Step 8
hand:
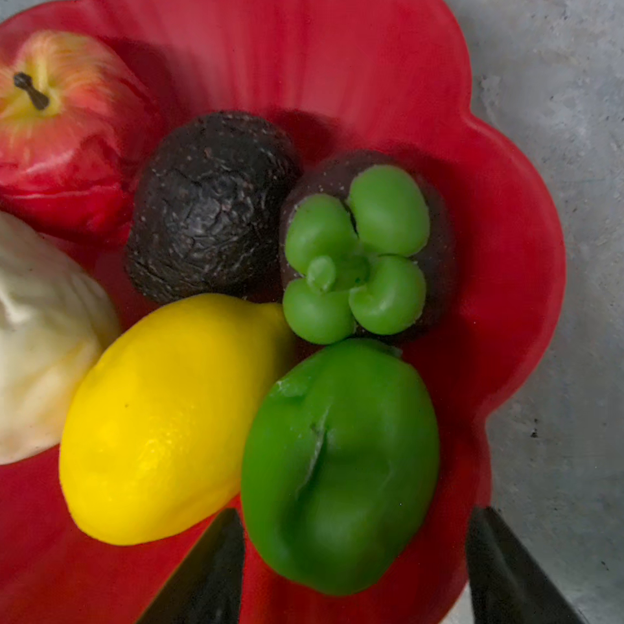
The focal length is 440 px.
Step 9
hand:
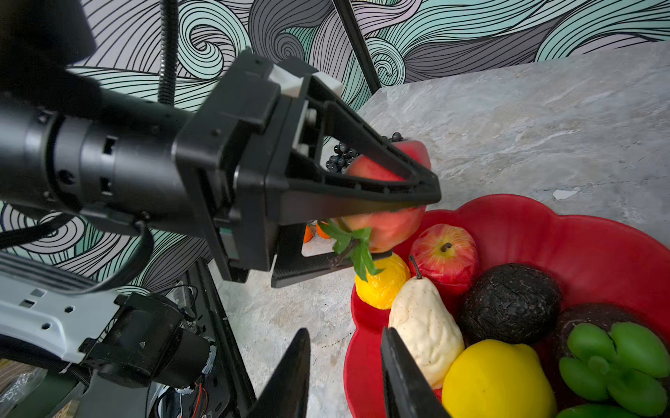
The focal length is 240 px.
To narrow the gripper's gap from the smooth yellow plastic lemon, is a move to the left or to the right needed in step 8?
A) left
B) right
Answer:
A
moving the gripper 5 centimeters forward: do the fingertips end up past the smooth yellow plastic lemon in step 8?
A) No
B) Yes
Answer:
B
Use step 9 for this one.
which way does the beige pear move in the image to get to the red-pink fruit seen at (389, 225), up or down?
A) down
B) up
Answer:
B
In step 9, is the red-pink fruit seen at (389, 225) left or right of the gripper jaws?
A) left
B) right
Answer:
B
